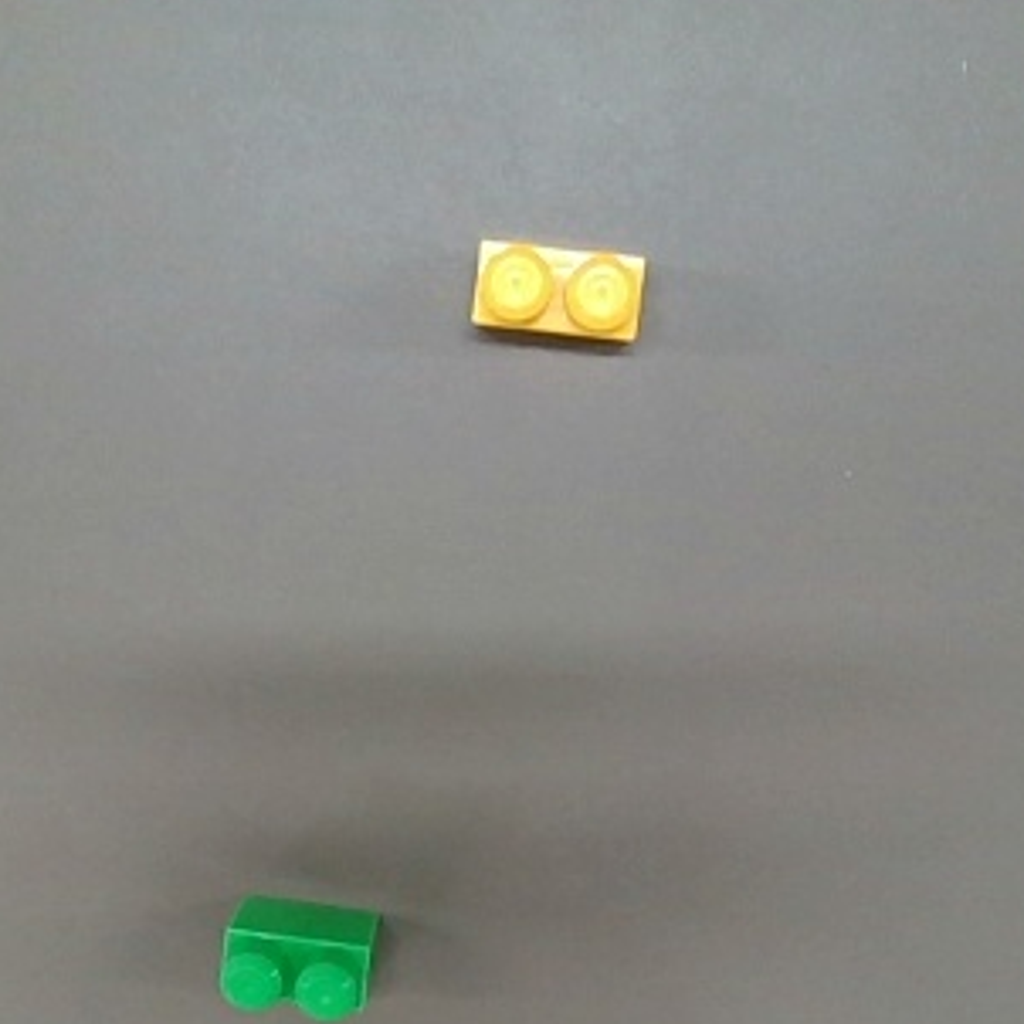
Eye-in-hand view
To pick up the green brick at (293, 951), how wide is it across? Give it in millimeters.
41 mm
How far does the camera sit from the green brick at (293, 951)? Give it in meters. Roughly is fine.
0.56 m
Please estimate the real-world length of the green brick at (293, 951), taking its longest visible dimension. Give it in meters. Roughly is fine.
0.06 m
